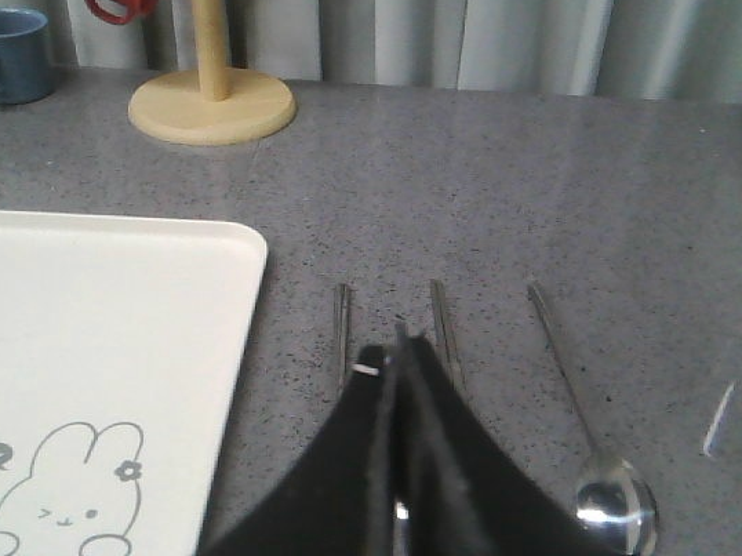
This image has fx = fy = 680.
1. Along the approach direction, how far is the white plate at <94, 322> past the fingertips? Round it.
About 25 cm along the axis.
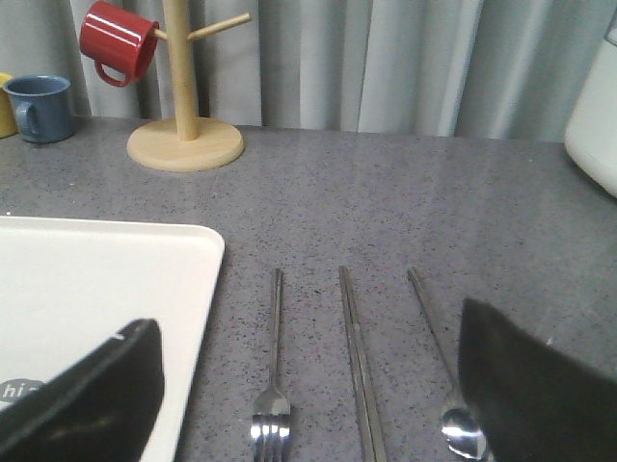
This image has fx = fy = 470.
2. Along the approach direction, how far is the white plate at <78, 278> past the fingertips? Round it.
About 26 cm along the axis.
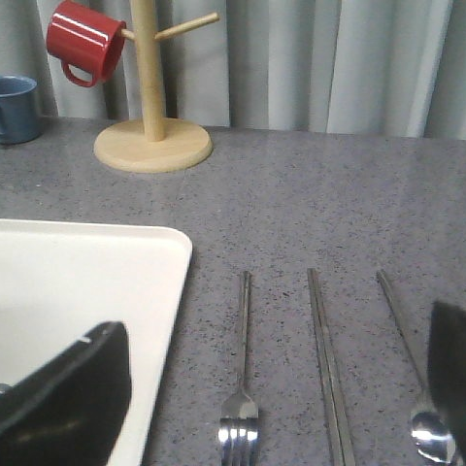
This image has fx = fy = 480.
3. Along the approach direction, how far is the white plate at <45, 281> past the fingertips? Round it.
About 26 cm along the axis.
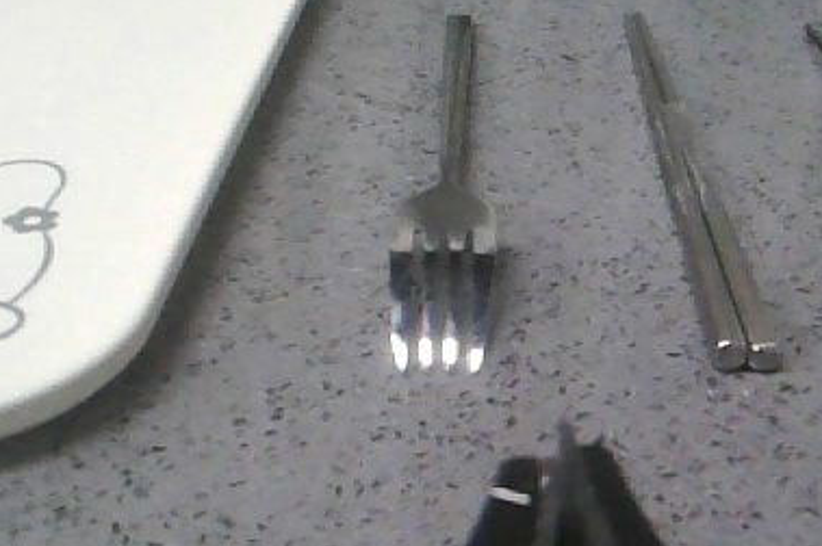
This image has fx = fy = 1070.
4. Along the approach direction, how far is the fork at <445, 235> past the fingertips? Round it.
About 12 cm along the axis.
